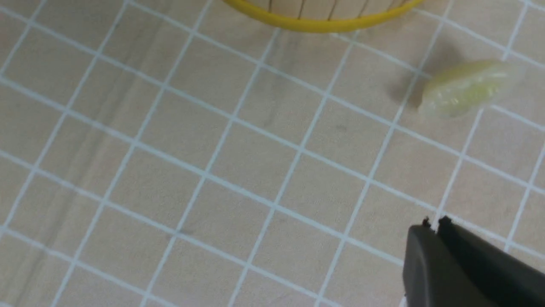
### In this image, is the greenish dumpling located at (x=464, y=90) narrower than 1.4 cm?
No.

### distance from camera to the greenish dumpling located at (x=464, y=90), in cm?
Looks like 24.4 cm.

